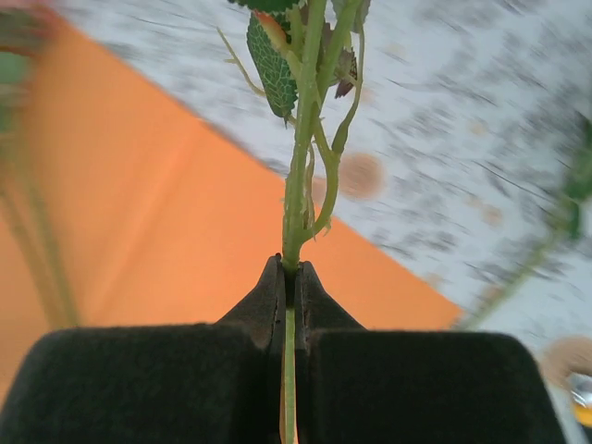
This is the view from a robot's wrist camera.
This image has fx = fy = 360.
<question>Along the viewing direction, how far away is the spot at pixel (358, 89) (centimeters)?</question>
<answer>Roughly 27.9 cm</answer>
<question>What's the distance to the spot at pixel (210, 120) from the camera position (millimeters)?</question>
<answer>Roughly 331 mm</answer>
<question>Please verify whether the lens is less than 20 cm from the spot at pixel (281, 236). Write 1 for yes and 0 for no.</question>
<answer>0</answer>
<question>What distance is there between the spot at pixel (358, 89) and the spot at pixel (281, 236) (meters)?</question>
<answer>Roughly 0.139 m</answer>
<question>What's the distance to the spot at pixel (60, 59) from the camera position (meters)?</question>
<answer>Roughly 0.367 m</answer>
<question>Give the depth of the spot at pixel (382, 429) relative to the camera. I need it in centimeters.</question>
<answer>Roughly 2.9 cm</answer>
